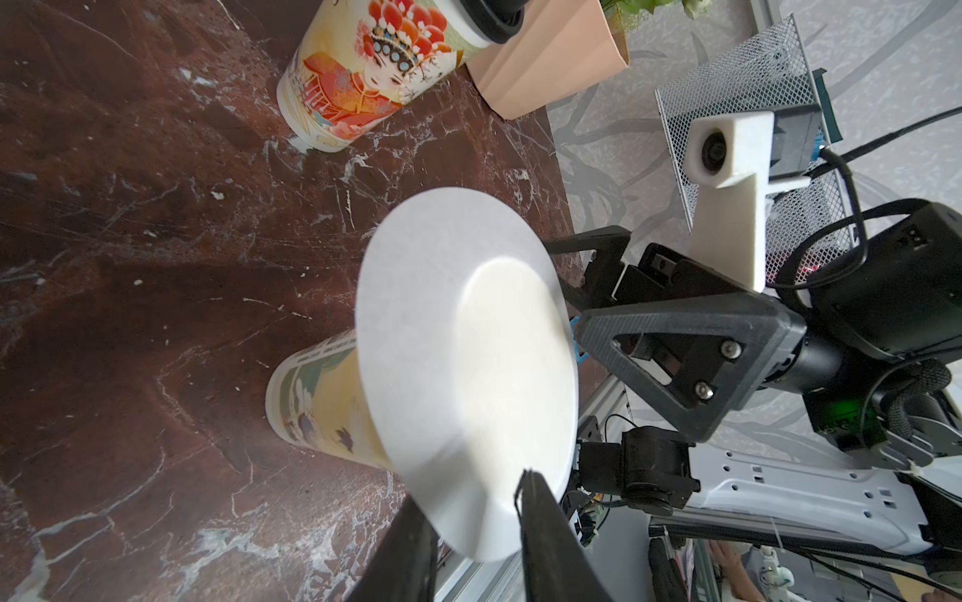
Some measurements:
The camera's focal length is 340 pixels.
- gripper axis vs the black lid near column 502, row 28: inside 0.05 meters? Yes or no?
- No
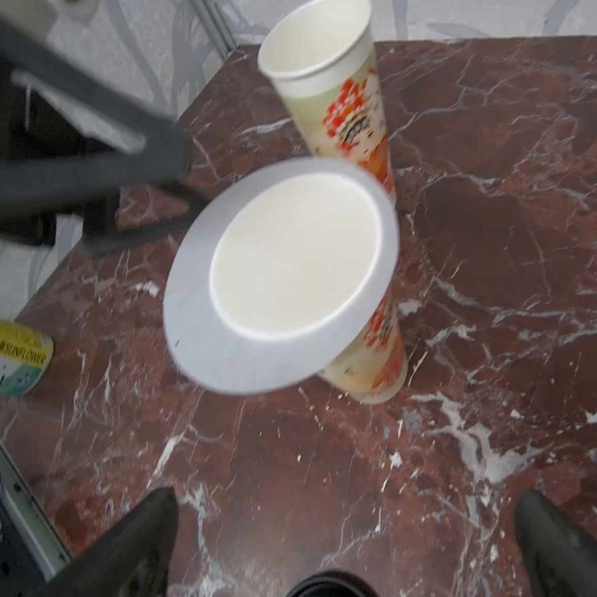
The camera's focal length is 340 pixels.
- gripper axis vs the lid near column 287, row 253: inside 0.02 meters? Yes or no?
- No
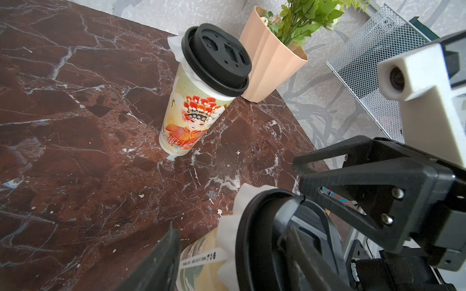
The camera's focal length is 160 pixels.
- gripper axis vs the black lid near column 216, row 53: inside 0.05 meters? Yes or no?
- No
